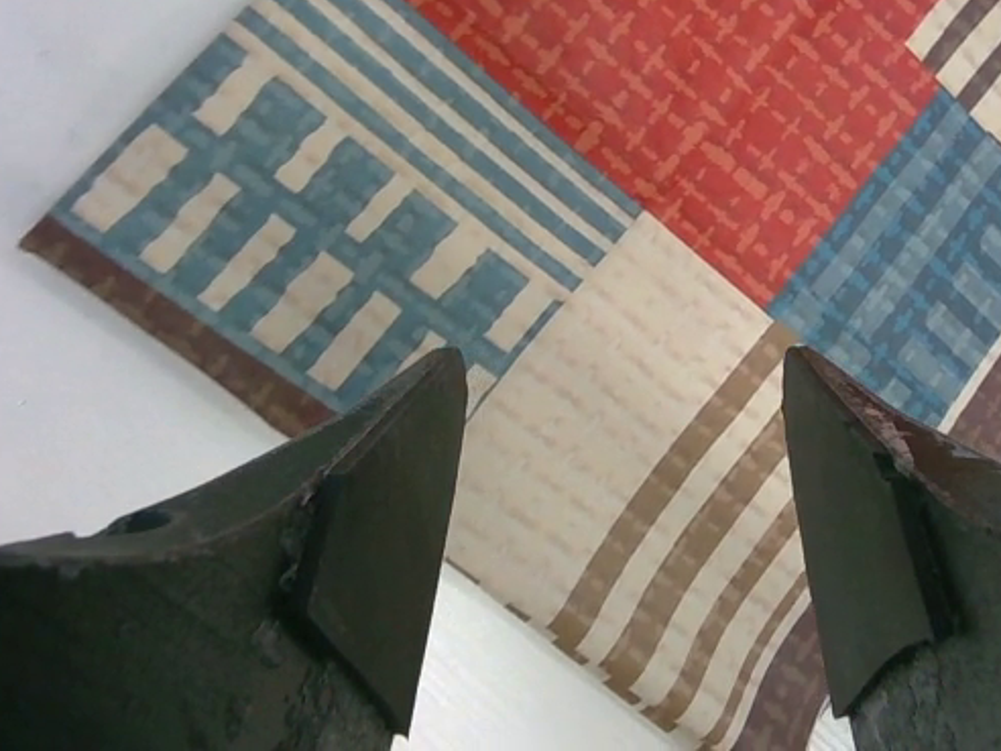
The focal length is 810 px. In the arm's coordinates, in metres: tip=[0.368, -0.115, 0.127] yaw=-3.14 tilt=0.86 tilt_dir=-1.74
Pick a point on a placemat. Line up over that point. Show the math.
Placemat: pixel (664, 80)
Going straight down, the gripper lands at: (536, 325)
Gap right in the picture ≈ 0.041 m
Gap up in the picture ≈ 0.077 m
Picture right, in the arm's axes = (cos(yaw), sin(yaw)) = (cos(-3.14), sin(-3.14)) = (-1.000, -0.002)
Picture up, in the arm's axes = (-sin(yaw), cos(yaw)) = (0.002, -1.000)
Move = gap right * picture right + gap up * picture up = 0.041 * (-1.000, -0.002) + 0.077 * (0.002, -1.000) = (-0.041, -0.077) m
Goal = tip + move = (0.368, -0.115) + (-0.041, -0.077) = (0.327, -0.192) m
Distance to move = sqrt((-0.041)^2 + (-0.077)^2) = 0.087 m
Already lined up (within 0.02 m)? 0.087 >= 0.02, so no
